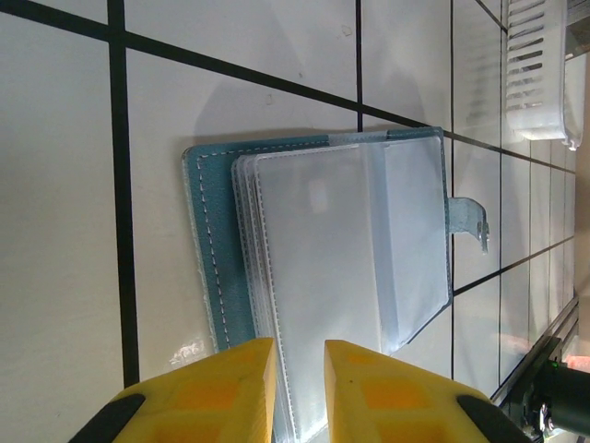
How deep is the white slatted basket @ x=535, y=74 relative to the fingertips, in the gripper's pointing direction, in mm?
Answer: 238 mm
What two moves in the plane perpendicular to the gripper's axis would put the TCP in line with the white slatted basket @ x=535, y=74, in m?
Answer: right 0.187 m, up 0.051 m
